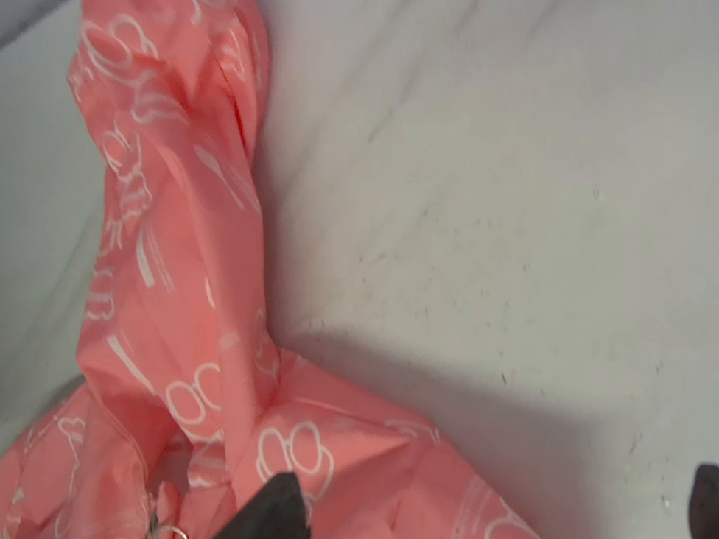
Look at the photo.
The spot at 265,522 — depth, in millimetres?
It's about 92mm away.
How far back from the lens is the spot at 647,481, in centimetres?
20.9cm, roughly.
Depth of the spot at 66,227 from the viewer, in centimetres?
Depth: 45.2cm.
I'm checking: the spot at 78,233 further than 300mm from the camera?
yep
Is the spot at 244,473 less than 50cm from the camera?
yep
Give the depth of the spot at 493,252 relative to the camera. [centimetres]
It's 24.9cm away.
